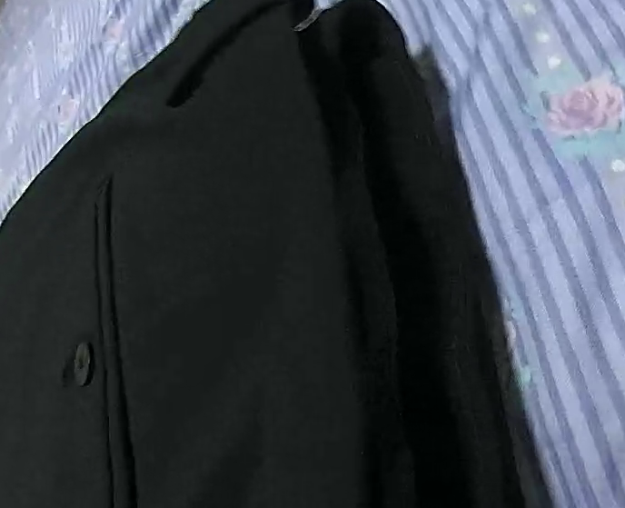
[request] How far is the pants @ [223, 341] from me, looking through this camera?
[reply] approx. 5.6 inches
